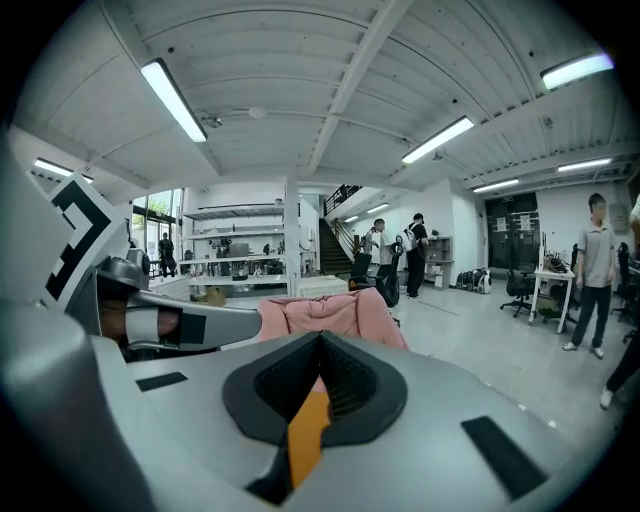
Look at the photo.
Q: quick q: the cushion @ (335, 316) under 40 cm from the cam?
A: no
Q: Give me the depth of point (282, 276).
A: Approximately 272.2 cm.
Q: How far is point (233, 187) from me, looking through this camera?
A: It's 411.3 cm away.
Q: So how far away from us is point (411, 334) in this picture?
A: Estimated at 160.3 cm.
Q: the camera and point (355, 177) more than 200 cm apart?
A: yes
